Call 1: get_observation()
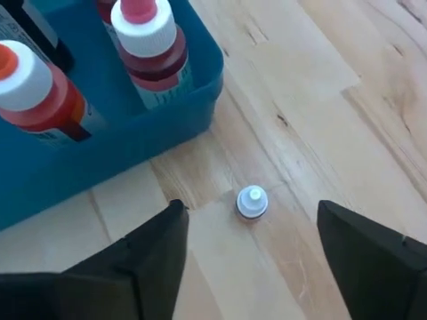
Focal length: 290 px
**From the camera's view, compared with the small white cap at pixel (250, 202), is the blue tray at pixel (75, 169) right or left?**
Left.

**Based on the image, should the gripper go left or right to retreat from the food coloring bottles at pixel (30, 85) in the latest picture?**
Right.

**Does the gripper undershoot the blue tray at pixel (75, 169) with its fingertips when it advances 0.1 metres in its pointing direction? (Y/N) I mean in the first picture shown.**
N.

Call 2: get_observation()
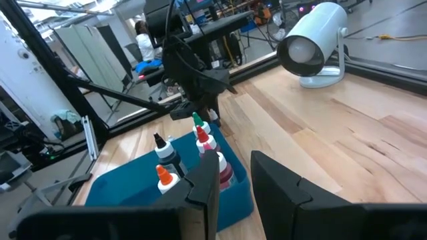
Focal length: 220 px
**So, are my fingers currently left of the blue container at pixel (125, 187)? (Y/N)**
N.

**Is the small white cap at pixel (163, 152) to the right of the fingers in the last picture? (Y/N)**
N.

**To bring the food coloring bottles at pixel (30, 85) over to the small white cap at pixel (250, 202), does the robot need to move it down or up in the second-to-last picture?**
Down.

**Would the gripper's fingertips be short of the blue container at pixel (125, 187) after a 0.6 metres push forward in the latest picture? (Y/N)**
N.

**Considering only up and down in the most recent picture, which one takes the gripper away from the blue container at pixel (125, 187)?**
Up.

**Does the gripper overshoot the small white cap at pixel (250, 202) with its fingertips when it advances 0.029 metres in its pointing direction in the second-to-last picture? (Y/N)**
N.

